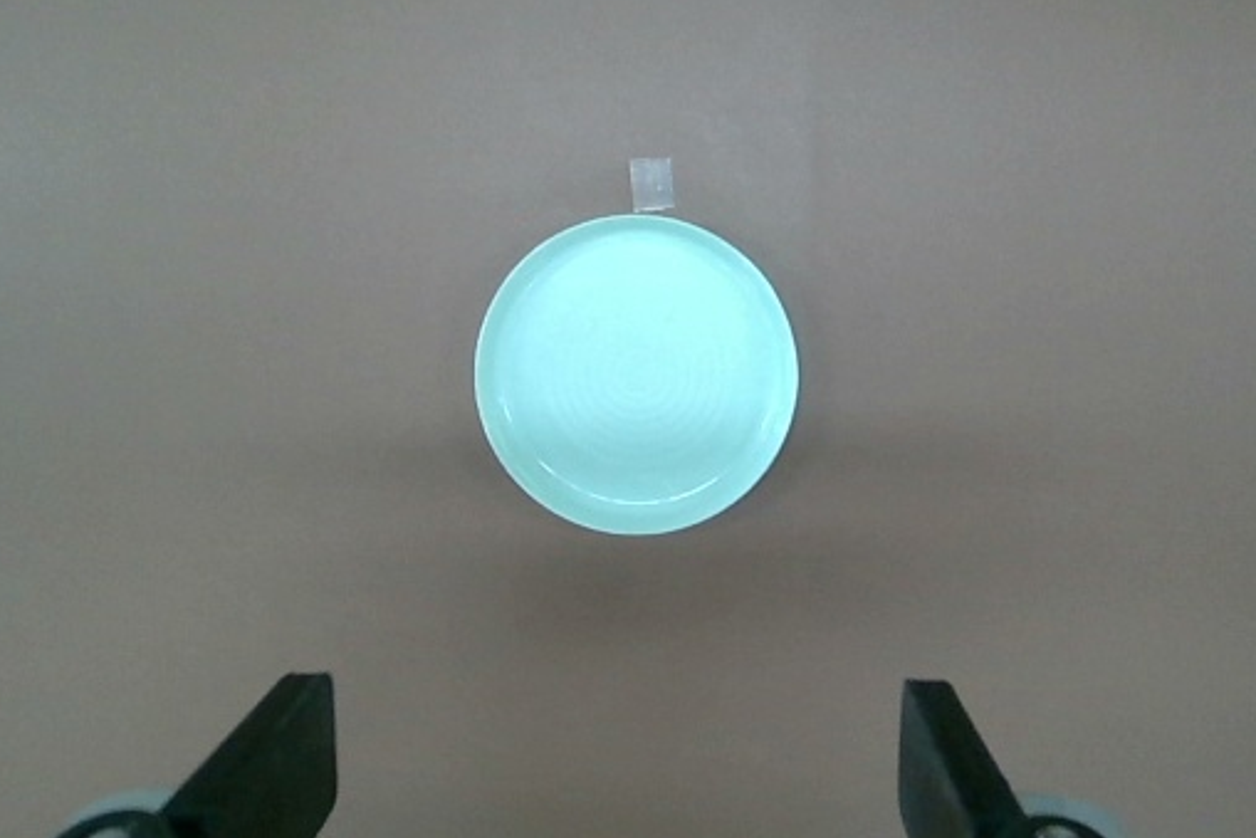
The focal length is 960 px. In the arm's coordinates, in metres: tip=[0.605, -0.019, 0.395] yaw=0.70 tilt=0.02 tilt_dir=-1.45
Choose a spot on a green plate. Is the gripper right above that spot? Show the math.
Green plate: pixel (636, 362)
Going straight down, the gripper lands at: (671, 370)
Gap right in the picture: about -0.020 m
Gap up in the picture: about 0.005 m
Picture right, in the arm's axes = (cos(yaw), sin(yaw)) = (cos(0.70), sin(0.70)) = (0.765, 0.644)
Picture up, in the arm's axes = (-sin(yaw), cos(yaw)) = (-0.644, 0.765)
Move = gap right * picture right + gap up * picture up = -0.020 * (0.765, 0.644) + 0.005 * (-0.644, 0.765) = (-0.019, -0.009) m
Goal = tip + move = (0.605, -0.019) + (-0.019, -0.009) = (0.586, -0.028) m
Length of the move = sqrt((-0.019)^2 + (-0.009)^2) = 0.021 m
Lined up (within 0.02 m)? 0.021 >= 0.02, so no
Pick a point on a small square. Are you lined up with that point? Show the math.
Small square: pixel (649, 171)
Going straight down, the gripper lands at: (671, 370)
Gap right in the picture: about -0.011 m
Gap up in the picture: about 0.117 m
Picture right, in the arm's axes = (cos(yaw), sin(yaw)) = (cos(0.70), sin(0.70)) = (0.765, 0.644)
Picture up, in the arm's axes = (-sin(yaw), cos(yaw)) = (-0.644, 0.765)
Move = gap right * picture right + gap up * picture up = -0.011 * (0.765, 0.644) + 0.117 * (-0.644, 0.765) = (-0.084, 0.082) m
Goal = tip + move = (0.605, -0.019) + (-0.084, 0.082) = (0.521, 0.063) m
Length of the move = sqrt((-0.084)^2 + 0.082^2) = 0.117 m
Lined up (within 0.02 m)? 0.117 >= 0.02, so no
